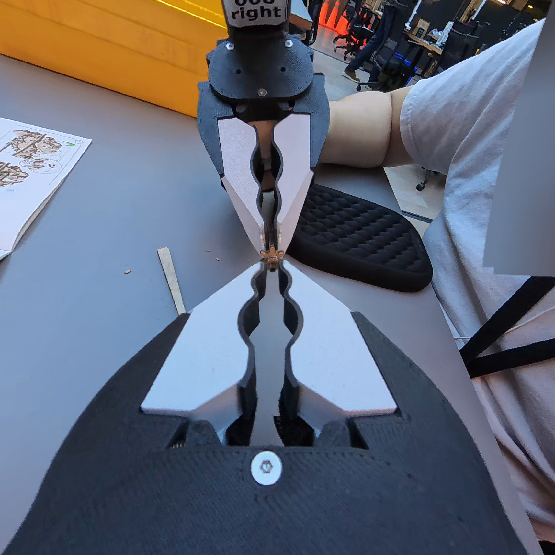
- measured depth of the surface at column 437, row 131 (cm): 33.3
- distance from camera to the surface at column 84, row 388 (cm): 13.8
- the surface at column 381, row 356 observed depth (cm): 7.7
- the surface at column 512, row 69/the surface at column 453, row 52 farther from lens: surface at column 453, row 52
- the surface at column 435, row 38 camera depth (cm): 379.3
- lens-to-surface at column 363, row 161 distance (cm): 40.1
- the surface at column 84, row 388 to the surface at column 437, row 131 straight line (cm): 43.3
